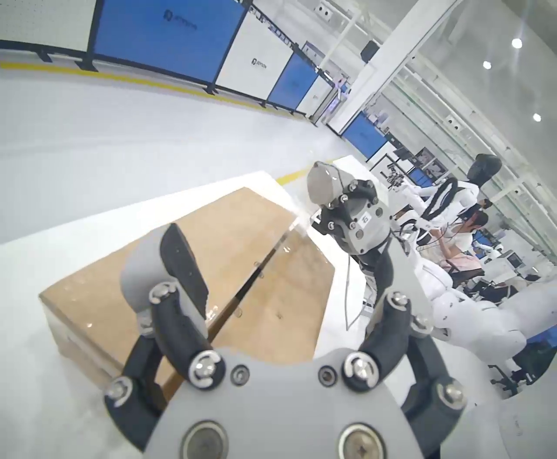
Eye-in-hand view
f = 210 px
[request] How far is the spot at [257, 67] from me, looking through this camera (cm)? A rough figure will do. Write numbers in words.
[reply] three hundred two centimetres
[request] Report the depth value at the spot at [238, 340]. Use cm. A rough figure will do. Write numbers in words.
[reply] twenty centimetres
[request] how far past the spot at [350, 337] is the spot at [261, 70], depth-wise
Use cm. A rough figure will do. Write numbers in words.
[reply] two hundred fifty-seven centimetres
[request] What depth does the camera see the spot at [199, 111] at (cm)? A rough figure will do. Write numbers in words.
[reply] two hundred twenty-seven centimetres
[request] how far away is the spot at [238, 340] from the spot at [350, 337]
Use cm. A rough figure will do. Write numbers in words.
[reply] forty-seven centimetres
[request] How far off is the spot at [175, 105] from whoever took this picture (cm)? A rough figure will do. Write numbers in words.
[reply] two hundred two centimetres
[request] So how far away from us is the spot at [431, 62] in this picture (cm)? A rough figure will do. Write numbers in words.
[reply] six hundred ten centimetres
